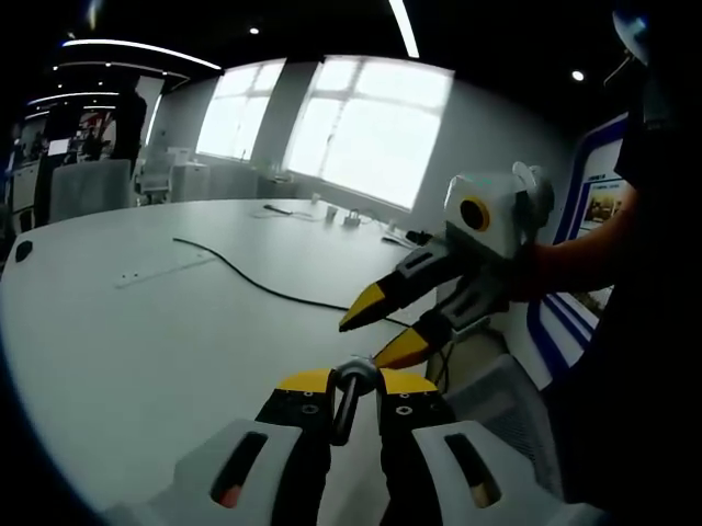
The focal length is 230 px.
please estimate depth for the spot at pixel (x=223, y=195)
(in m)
about 1.66 m
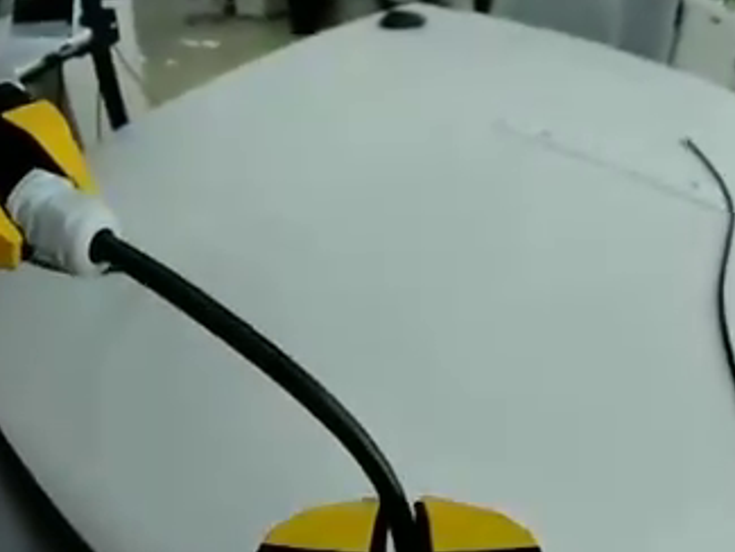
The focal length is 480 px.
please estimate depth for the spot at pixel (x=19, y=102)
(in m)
about 0.12 m
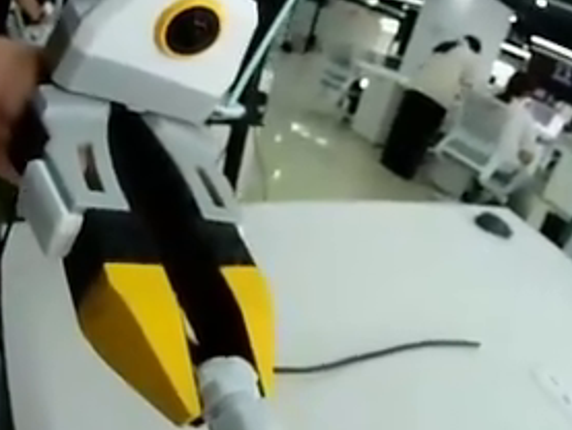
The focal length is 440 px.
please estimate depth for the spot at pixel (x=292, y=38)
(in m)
about 5.63 m
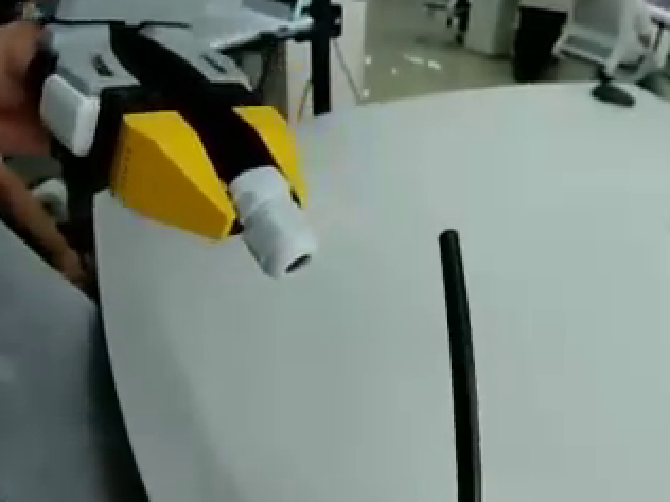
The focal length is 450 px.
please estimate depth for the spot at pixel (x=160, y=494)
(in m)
about 0.23 m
